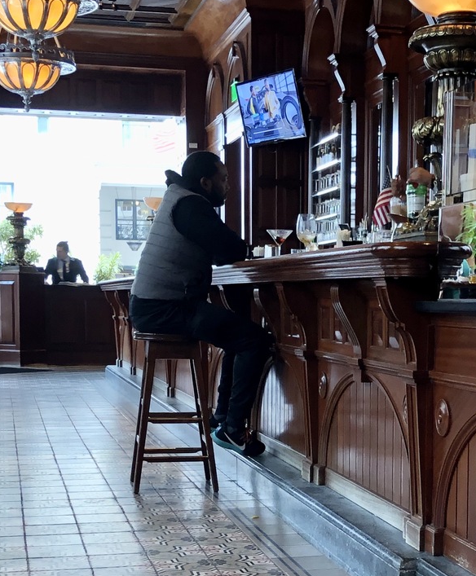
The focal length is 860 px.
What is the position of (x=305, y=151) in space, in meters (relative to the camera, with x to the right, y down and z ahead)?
(0.71, -1.43, 8.96)

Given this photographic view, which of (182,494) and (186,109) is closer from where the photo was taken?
(182,494)

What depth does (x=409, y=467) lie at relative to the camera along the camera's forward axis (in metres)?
2.71

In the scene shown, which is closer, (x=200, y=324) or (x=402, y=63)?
(x=200, y=324)

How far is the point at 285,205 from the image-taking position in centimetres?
913

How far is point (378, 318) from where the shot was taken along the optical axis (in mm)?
3023

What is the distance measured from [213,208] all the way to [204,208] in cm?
11

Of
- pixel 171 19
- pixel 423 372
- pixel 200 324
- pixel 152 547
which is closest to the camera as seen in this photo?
pixel 423 372

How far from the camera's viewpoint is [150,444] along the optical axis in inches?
212

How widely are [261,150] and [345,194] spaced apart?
1855mm

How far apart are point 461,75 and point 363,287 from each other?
35.3 inches

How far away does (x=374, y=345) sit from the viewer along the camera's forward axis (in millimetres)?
3046

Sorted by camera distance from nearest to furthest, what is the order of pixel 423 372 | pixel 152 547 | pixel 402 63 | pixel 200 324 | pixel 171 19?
1. pixel 423 372
2. pixel 152 547
3. pixel 200 324
4. pixel 402 63
5. pixel 171 19

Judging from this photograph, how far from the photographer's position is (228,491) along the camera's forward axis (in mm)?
4125

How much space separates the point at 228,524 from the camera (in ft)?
11.6

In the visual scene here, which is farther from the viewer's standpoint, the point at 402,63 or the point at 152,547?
the point at 402,63

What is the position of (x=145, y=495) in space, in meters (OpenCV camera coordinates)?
(-0.44, 0.98, 4.07)

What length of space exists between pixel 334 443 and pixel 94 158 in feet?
71.5

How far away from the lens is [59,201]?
79.5 ft

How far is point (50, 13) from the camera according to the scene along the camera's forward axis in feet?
18.9

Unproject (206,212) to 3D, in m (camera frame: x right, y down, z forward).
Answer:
(-0.15, -0.36, 4.01)

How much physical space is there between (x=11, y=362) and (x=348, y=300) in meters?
8.30

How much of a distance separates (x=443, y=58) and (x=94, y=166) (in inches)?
858
